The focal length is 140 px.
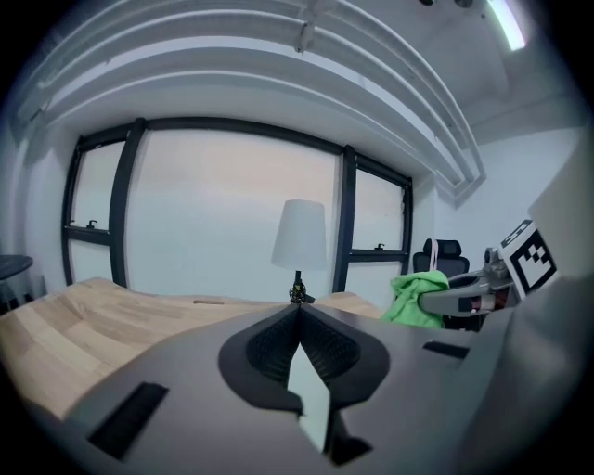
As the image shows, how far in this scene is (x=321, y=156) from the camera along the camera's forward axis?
0.992 m

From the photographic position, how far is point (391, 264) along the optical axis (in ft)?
4.023

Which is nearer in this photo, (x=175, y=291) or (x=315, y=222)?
(x=315, y=222)

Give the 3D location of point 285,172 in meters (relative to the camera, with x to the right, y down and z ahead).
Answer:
(-0.073, -0.455, 0.918)

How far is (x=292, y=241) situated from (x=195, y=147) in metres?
0.993

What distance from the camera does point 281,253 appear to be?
0.335 meters

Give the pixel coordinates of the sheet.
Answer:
(310, 391)

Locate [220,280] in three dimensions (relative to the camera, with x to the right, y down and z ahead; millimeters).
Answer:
(-492, 282, 828)

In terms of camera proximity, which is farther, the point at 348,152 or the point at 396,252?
the point at 396,252

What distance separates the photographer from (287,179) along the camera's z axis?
924mm

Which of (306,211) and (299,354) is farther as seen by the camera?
(306,211)

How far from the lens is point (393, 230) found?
1215 millimetres

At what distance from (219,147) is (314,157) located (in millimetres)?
681

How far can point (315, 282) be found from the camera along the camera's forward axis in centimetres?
101.0

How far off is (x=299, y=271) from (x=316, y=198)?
0.724m

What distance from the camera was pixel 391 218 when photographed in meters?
1.198

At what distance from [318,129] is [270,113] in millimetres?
340

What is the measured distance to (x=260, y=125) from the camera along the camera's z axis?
2.603 ft
